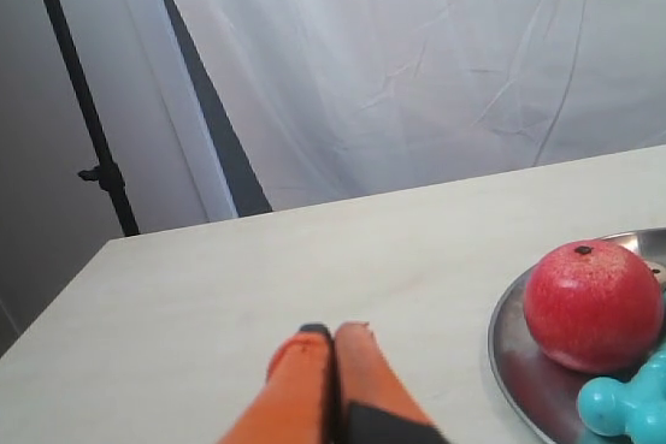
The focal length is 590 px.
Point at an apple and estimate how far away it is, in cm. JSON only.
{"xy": [591, 294], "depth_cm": 34.3}
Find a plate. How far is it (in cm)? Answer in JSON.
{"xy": [538, 388], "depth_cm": 36.2}
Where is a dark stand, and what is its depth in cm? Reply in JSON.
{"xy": [105, 173], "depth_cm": 82.5}
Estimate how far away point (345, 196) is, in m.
0.85
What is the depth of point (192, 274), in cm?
63.9
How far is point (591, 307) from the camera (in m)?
0.34
